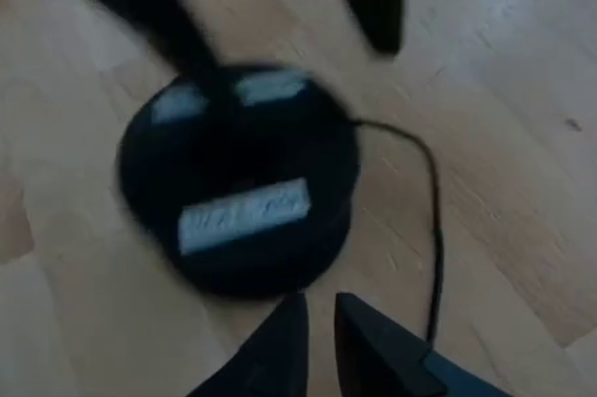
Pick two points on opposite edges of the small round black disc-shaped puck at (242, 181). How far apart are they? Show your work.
Physical size: about 6.5 cm
Endpoints: (120, 181), (355, 181)
Size in the image = 355 - 120 = 235 px
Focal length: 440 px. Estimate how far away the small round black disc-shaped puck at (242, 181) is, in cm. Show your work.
Depth = focal length * physical size / size in the image = 440 * 6.5 / 235 = 12.2 cm
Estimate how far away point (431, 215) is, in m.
0.15
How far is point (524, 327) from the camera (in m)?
0.13
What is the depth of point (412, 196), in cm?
15.1
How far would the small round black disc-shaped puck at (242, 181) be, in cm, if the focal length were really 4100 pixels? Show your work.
Depth = focal length * physical size / size in the image = 4100 * 6.5 / 235 = 113.4 cm
